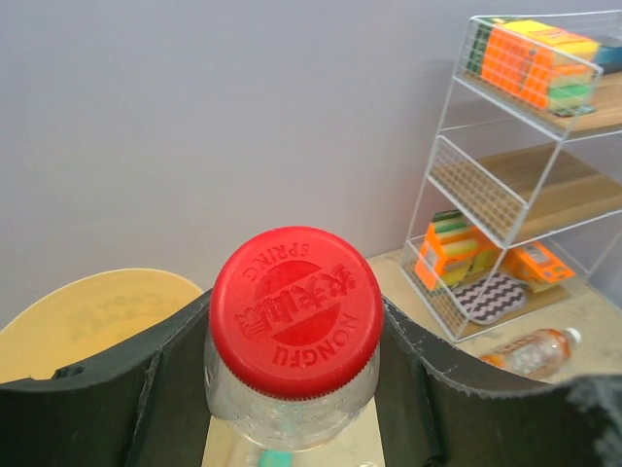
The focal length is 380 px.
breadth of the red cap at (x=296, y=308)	44 mm.
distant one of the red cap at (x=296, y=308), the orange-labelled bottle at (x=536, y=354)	The orange-labelled bottle.
